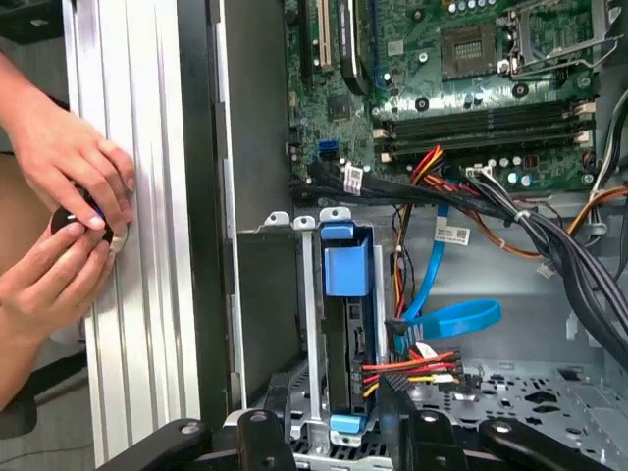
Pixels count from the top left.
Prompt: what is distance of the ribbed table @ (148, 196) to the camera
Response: Around 17.3 inches.

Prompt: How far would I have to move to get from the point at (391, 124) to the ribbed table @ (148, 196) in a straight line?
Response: Around 11.1 inches.

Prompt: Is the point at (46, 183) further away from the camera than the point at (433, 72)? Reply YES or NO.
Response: YES.

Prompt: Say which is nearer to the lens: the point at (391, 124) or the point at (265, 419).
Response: The point at (265, 419).

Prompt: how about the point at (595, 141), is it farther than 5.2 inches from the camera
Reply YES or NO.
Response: YES.

